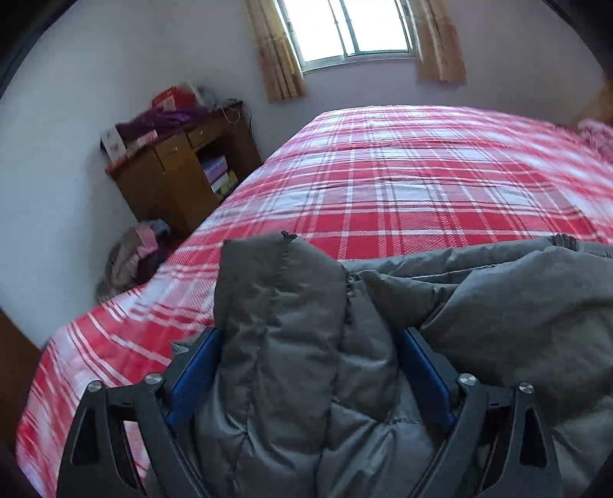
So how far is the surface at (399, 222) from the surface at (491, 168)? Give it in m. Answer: It comes to 0.25 m.
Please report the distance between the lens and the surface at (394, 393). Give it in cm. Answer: Close to 8 cm.
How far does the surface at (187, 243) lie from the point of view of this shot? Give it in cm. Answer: It's about 33 cm away.
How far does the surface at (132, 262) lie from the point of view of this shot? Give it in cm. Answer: That's 112 cm.
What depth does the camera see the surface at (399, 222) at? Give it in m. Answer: Maybe 0.23 m.
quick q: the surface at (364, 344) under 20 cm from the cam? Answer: yes
